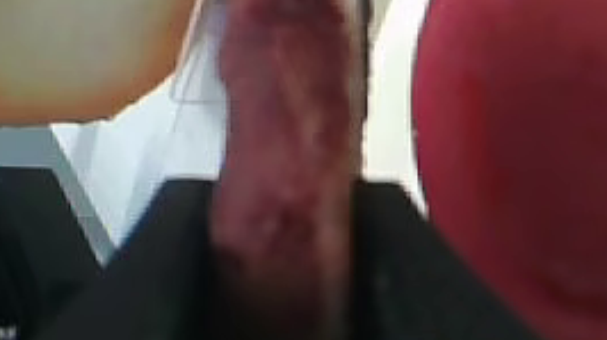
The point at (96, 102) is 3.8 cm above the work surface.
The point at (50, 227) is 0.0 cm above the work surface.
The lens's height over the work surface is 15.6 cm.
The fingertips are 9.1 cm off the work surface.
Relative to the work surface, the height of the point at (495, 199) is 3.2 cm.
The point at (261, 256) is 10.7 cm above the work surface.
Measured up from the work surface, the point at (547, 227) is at 3.2 cm.
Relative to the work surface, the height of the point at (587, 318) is 3.2 cm.
